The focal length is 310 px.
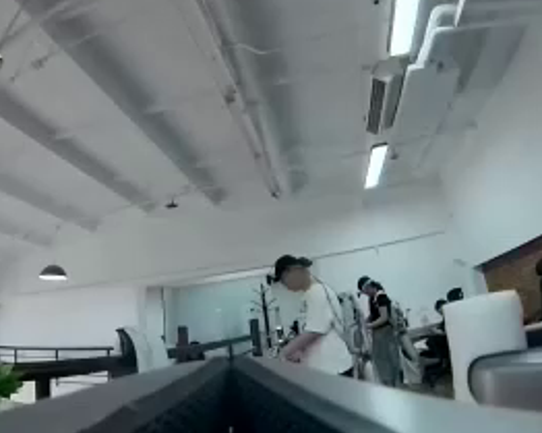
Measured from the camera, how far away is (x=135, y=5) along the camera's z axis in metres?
2.102

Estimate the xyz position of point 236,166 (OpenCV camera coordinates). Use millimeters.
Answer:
(-540, -801, 4955)

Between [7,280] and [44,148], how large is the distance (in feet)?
13.856

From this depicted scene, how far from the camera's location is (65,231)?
5.911 m

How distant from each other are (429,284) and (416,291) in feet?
0.766

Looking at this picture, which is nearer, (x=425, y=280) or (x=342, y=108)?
(x=342, y=108)

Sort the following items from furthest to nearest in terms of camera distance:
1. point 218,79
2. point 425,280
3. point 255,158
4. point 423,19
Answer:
1. point 425,280
2. point 255,158
3. point 218,79
4. point 423,19

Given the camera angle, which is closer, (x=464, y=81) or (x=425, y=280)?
(x=464, y=81)

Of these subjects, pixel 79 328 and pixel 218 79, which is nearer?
pixel 218 79

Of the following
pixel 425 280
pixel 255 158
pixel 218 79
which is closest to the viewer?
pixel 218 79

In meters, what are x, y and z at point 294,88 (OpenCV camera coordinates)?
(0.281, -1.378, 3.236)

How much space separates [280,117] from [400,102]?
146.5cm

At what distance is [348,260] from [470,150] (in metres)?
2.573

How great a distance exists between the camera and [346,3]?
2.312 m

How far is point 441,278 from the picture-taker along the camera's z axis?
4993mm

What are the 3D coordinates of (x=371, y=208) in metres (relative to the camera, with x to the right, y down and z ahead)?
(1.786, -0.140, 5.534)

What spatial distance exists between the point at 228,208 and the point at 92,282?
3171mm

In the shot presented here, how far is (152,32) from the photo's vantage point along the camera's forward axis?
7.858 feet

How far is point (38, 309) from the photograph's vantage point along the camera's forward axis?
5292mm

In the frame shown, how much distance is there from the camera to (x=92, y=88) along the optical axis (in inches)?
112.25

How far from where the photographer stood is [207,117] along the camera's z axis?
3669mm

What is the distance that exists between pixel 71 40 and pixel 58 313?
5479 mm

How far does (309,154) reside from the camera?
4616mm
